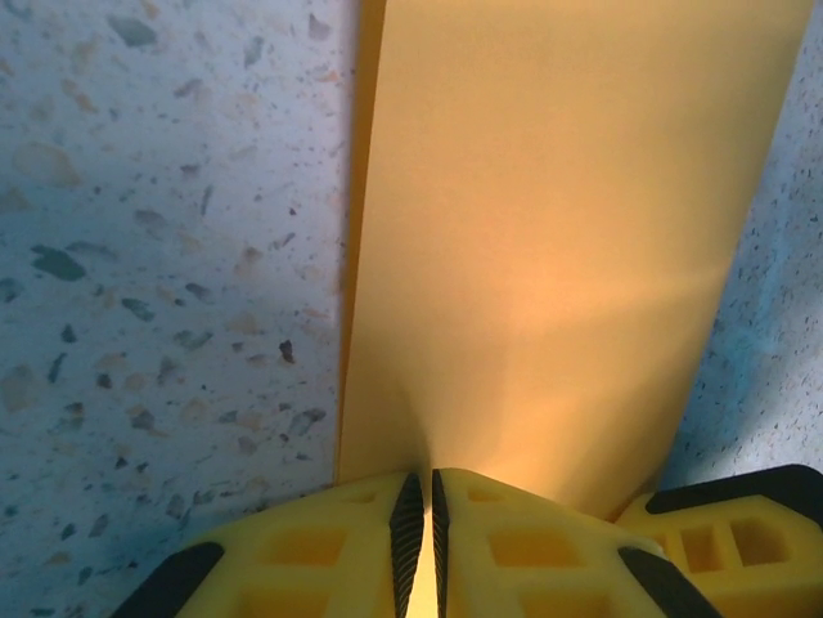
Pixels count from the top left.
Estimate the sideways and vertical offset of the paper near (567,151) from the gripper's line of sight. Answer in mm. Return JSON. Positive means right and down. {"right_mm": 27, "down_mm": -57}
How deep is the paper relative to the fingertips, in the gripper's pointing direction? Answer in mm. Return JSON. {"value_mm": 28}
